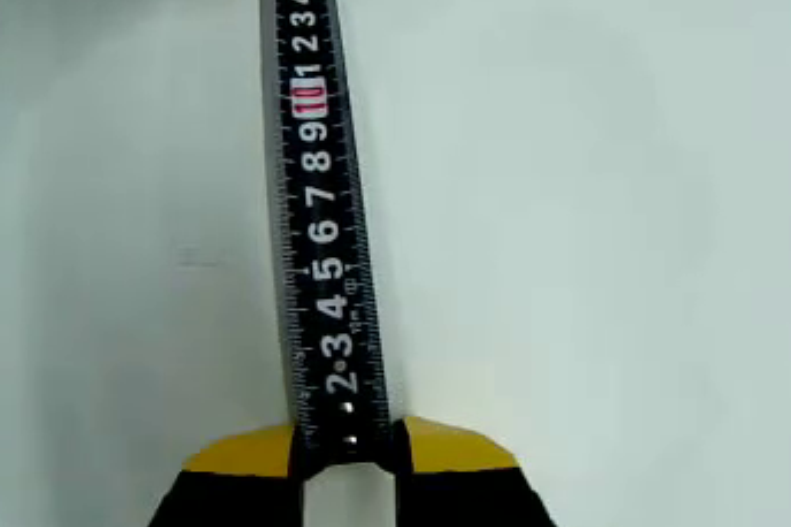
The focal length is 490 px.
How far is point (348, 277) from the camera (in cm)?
12.3
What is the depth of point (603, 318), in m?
0.132
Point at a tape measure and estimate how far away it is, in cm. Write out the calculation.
Location: (329, 304)
Endpoints: (275, 182), (357, 172)
Span in the image = sqrt((357 - 275)**2 + (182 - 172)**2) = 83 px
Physical span ~ 2.2 cm
Distance = focal length * physical span / span in the image = 490 * 2.2 / 83 = 13.0 cm
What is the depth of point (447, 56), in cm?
15.7
